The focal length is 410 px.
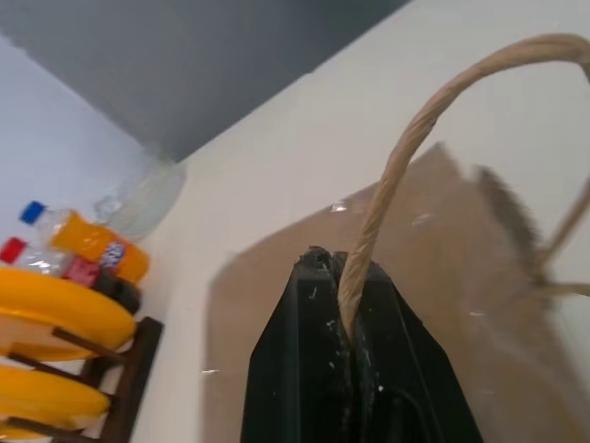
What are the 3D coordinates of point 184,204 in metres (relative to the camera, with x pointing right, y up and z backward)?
(-0.159, 0.025, -0.584)

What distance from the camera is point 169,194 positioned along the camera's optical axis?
600 mm

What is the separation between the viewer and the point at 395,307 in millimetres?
68

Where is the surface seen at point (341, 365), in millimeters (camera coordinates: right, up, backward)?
(7, -21, -60)

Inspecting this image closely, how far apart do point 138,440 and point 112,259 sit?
20.7cm

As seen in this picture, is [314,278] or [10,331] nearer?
[314,278]

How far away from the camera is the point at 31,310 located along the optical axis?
0.315m

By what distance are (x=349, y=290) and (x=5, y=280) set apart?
327 millimetres

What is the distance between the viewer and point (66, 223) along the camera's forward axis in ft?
1.458

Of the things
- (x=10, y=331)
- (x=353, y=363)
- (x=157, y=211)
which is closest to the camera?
(x=353, y=363)

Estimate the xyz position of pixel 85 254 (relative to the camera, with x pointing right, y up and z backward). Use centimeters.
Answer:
(-23.3, -3.7, -44.9)

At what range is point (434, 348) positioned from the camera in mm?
64

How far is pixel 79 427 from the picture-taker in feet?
1.124

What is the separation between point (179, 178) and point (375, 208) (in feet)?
1.914

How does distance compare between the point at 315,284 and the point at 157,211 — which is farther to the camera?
the point at 157,211

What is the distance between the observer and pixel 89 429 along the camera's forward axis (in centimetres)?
35.2

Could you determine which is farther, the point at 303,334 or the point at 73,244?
the point at 73,244

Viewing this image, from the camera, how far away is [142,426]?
35.0 cm

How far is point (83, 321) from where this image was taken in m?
0.340

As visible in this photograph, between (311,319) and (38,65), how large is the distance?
0.758 meters

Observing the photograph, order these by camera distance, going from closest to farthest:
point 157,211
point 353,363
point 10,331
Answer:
point 353,363 < point 10,331 < point 157,211

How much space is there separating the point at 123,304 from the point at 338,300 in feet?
1.426

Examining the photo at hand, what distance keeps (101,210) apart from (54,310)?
31.6 cm
